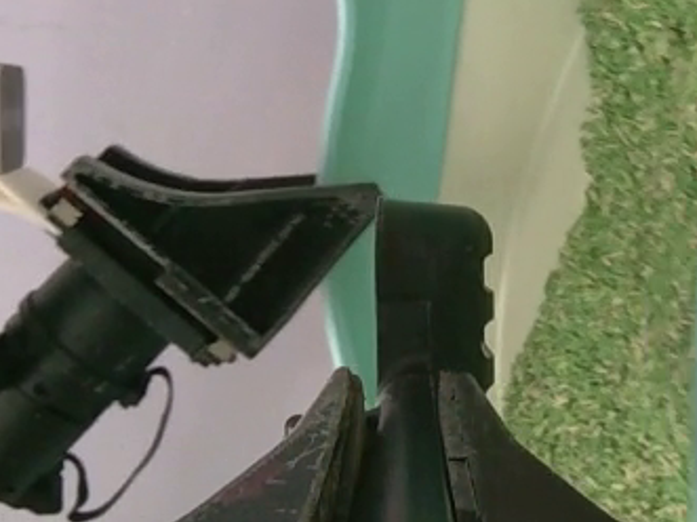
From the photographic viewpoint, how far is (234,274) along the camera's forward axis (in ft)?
1.100

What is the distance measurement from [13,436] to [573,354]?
0.823 feet

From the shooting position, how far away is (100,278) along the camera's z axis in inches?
12.99

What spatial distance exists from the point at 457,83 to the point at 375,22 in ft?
0.188

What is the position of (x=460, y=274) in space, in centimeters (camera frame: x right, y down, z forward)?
(2.5, 0.3, 18.5)

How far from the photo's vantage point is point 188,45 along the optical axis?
26.14 inches

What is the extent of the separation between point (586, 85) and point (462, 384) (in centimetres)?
31.8

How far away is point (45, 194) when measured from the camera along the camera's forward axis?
0.333 meters

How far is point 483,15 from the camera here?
0.399 m

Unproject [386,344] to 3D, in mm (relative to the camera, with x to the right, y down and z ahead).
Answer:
(8, 18, 174)

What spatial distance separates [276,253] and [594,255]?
15.8 cm

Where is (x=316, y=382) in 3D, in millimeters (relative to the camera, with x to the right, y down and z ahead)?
(-28, 113, 773)

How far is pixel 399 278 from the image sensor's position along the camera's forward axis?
181 millimetres

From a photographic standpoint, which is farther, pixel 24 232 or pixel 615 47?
pixel 24 232

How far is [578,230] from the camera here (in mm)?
405

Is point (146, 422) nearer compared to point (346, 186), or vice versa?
point (346, 186)

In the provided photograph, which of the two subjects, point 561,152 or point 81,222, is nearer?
point 81,222

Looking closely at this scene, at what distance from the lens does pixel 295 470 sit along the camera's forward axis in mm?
97

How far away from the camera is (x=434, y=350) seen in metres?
0.178

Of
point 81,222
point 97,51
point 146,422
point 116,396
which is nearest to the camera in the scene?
point 81,222

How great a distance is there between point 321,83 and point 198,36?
0.339ft

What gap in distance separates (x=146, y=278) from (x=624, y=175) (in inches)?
8.85

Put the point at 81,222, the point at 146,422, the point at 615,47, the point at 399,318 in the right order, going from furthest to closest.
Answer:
the point at 146,422 > the point at 615,47 > the point at 81,222 > the point at 399,318
